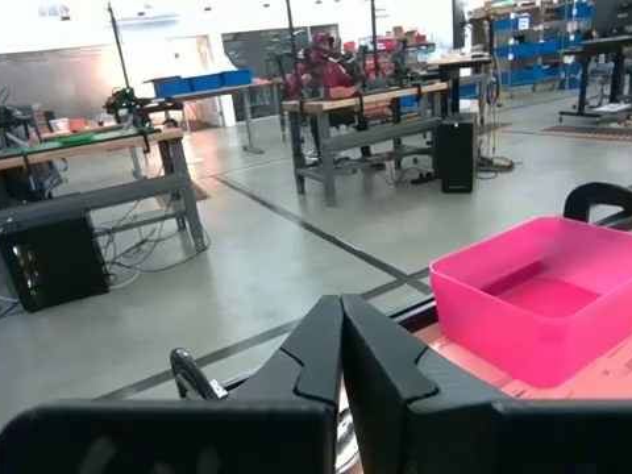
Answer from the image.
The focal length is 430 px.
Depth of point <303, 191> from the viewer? It's about 4037 mm away.
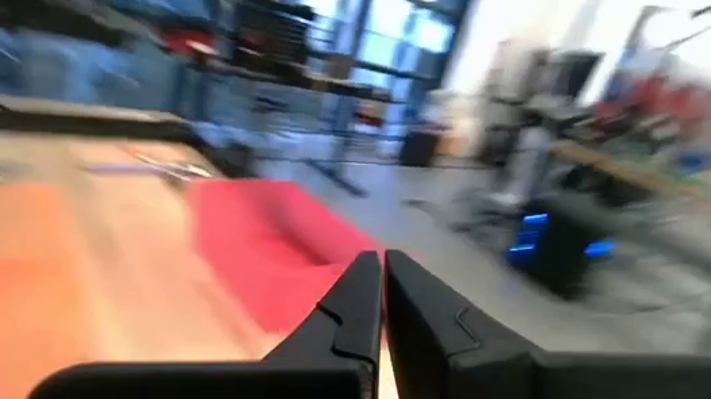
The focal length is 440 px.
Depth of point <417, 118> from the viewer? It's about 5574 mm away.
